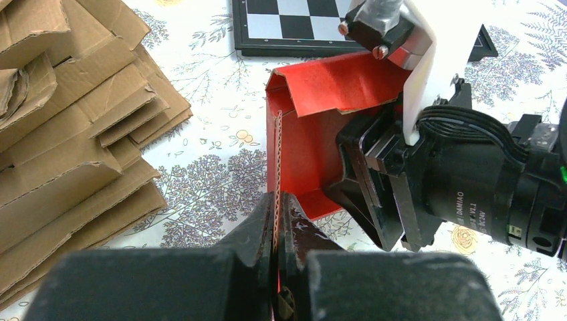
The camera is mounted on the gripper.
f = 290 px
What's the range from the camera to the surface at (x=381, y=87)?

14.0 cm, roughly.

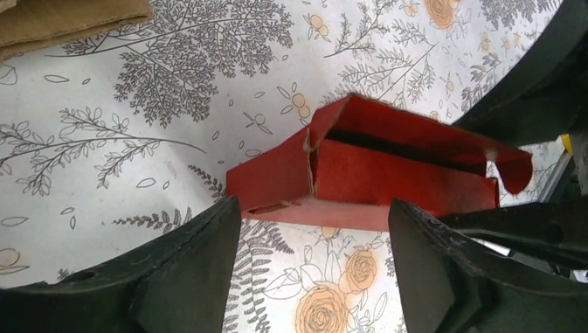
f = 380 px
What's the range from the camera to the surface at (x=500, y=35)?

39.5 cm, roughly.

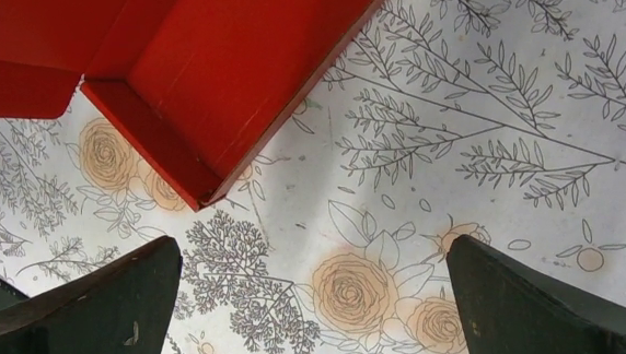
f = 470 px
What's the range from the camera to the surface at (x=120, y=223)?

25.7 cm, roughly.

